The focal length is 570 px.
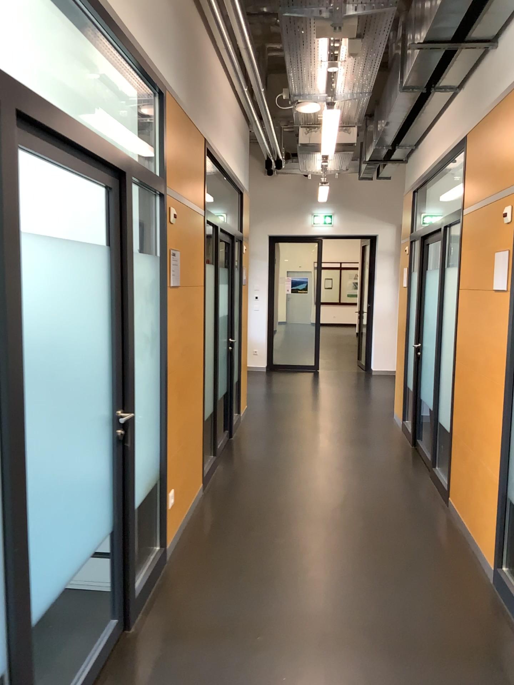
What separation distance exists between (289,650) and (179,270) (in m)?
2.16

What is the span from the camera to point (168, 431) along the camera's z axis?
349 centimetres

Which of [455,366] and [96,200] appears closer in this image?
[96,200]

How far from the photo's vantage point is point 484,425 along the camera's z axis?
3350mm

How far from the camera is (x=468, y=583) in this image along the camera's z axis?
9.98 feet

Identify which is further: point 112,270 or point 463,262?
point 463,262

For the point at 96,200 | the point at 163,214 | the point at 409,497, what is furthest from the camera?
the point at 409,497

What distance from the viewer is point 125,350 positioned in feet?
8.54

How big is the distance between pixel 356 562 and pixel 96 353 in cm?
196

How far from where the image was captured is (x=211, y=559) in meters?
3.25

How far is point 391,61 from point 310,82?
81 centimetres

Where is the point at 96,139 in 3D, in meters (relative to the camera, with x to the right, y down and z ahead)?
(-0.56, -0.68, 1.98)

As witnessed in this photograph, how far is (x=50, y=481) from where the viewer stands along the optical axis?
189 cm

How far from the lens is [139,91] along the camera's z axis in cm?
288

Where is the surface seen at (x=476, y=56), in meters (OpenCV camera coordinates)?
(1.36, -1.72, 3.50)

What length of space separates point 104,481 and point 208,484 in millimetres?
2088

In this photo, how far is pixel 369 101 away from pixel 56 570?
4.39 metres

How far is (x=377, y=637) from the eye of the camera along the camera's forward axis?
2.56 meters

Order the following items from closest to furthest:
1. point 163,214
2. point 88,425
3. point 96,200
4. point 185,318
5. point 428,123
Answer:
point 88,425 < point 163,214 < point 96,200 < point 185,318 < point 428,123

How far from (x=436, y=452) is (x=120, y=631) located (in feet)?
10.1

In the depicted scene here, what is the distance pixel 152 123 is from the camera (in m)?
2.92

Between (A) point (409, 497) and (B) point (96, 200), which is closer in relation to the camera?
(B) point (96, 200)

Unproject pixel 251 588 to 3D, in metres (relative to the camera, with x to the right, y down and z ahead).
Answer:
(-0.02, 1.31, 2.93)
